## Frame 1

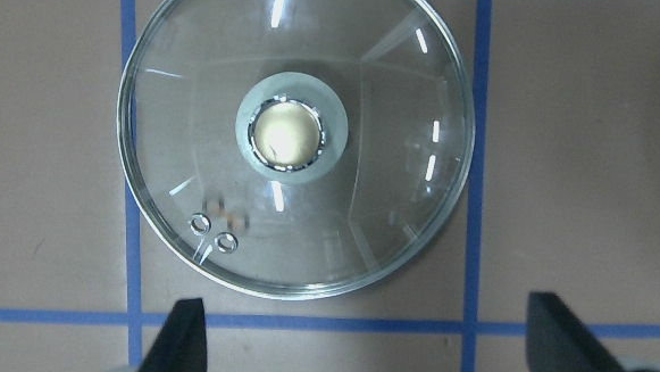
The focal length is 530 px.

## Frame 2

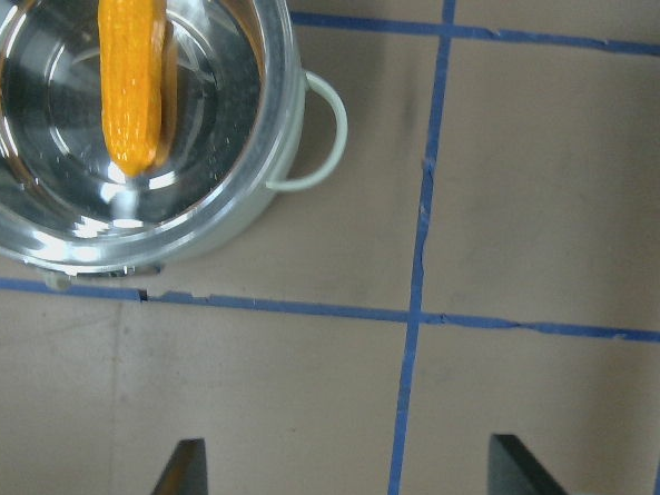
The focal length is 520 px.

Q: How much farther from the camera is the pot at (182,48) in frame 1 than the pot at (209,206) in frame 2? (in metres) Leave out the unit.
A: 0.047
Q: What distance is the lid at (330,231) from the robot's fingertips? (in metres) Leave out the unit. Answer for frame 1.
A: 0.194
